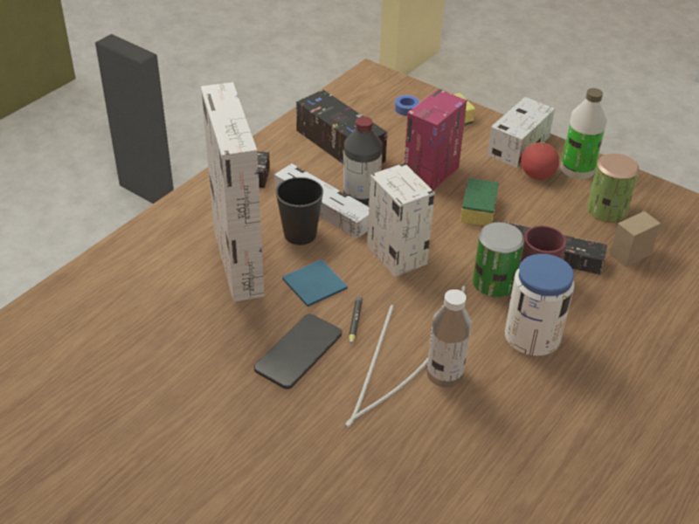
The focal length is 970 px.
the sponge located at (479, 202) observed depth (m) = 1.8
distance camera to the spot at pixel (586, 430) (m) = 1.4
camera-nearest of the box located at (330, 123) and the spot at pixel (240, 265) = spot at pixel (240, 265)
the spot at pixel (453, 170) range from camera (m) = 1.9
